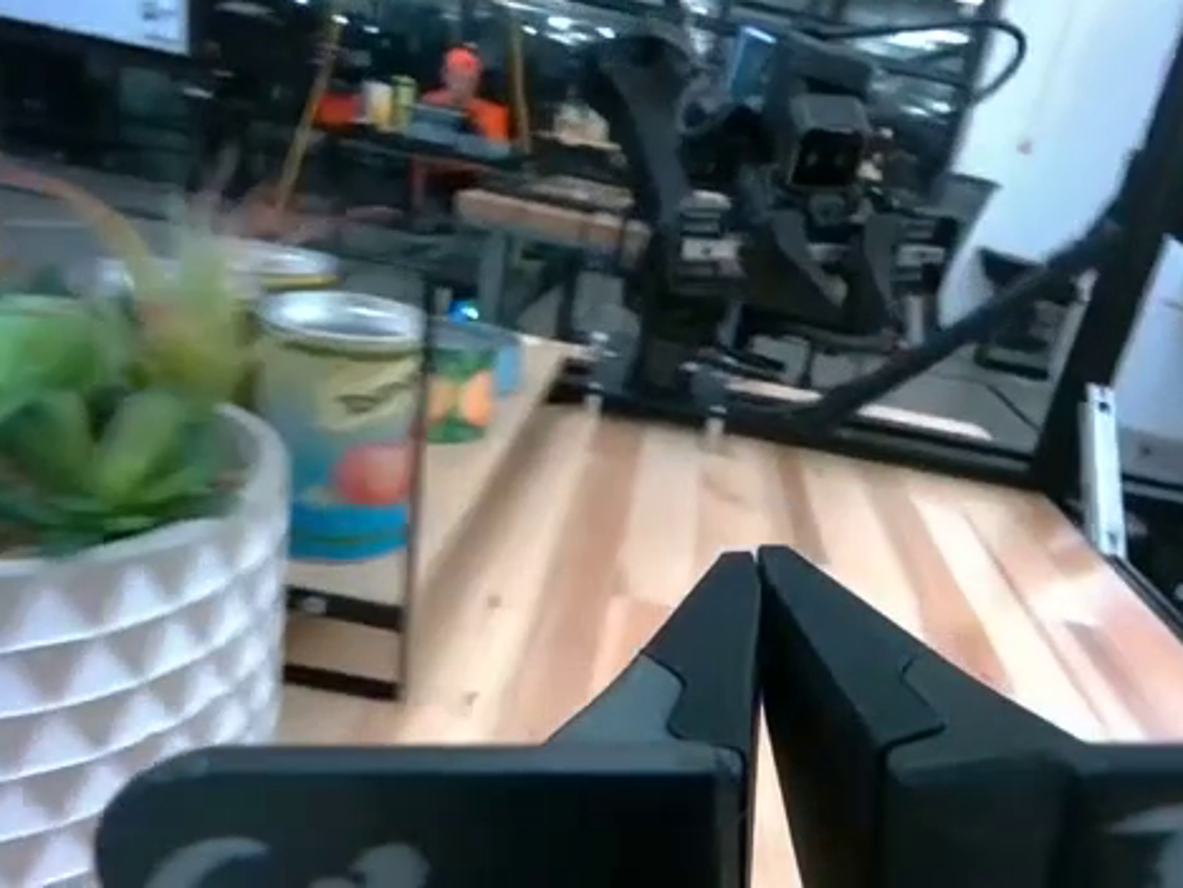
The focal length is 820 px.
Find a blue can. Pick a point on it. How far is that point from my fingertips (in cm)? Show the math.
Where the fingertips would meet: at (753, 585), depth ≈ 11.0 cm
Blue can: at (342, 340), depth ≈ 30.5 cm
Forward = object depth - fingertip depth = 30.5 - 11.0 = 19.5 cm
Right of the fingertips ≈ -13.6 cm
Down from the fingertips ≈ -5.7 cm
Distance = √(forward² + right² + down²) = √(19.5² + (-13.6)² + (-5.7)²) = 24.4 cm
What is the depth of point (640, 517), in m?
0.542
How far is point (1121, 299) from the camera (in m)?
0.689
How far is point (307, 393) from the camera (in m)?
0.312
